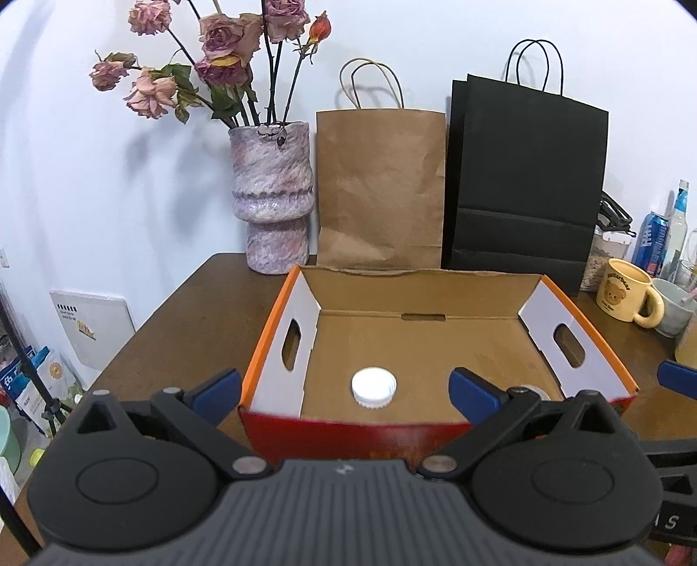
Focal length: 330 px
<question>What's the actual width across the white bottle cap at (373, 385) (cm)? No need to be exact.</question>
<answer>4 centimeters</answer>
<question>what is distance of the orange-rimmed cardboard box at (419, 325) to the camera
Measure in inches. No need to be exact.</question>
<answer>16 inches</answer>
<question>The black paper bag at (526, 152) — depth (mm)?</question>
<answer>387 millimeters</answer>
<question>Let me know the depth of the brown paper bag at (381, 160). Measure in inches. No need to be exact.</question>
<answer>18 inches</answer>
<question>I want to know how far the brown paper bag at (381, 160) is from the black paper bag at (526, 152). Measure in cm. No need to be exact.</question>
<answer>22 centimeters</answer>
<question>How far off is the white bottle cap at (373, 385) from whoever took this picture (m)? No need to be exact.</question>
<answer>0.29 meters</answer>
